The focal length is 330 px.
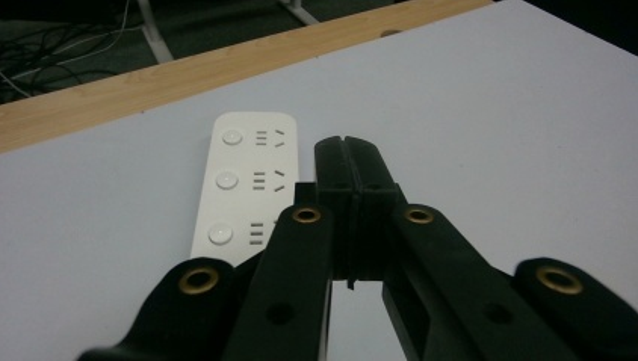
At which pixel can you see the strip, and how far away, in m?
[244, 186], 0.230 m

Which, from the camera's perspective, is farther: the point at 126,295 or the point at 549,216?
the point at 549,216

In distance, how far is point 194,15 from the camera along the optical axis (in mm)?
1745

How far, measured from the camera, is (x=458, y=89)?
0.375 m

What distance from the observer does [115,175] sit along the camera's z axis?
0.264 metres

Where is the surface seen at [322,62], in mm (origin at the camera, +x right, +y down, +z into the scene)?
(5, -139, 385)

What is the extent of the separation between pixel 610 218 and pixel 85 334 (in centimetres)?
40.2

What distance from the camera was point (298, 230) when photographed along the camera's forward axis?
2.82 inches

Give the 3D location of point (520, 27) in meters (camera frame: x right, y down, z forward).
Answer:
(0.297, -0.225, 0.479)

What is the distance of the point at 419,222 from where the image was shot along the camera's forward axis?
75mm

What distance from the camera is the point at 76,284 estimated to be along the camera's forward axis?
0.690 ft

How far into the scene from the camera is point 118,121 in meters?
0.301

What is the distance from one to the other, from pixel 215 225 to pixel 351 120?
0.179 m

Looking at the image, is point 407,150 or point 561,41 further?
point 561,41

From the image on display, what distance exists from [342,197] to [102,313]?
0.654 ft

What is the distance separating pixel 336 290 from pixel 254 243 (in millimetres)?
65

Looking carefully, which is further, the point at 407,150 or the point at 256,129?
the point at 407,150

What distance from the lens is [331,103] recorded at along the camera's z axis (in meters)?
0.341
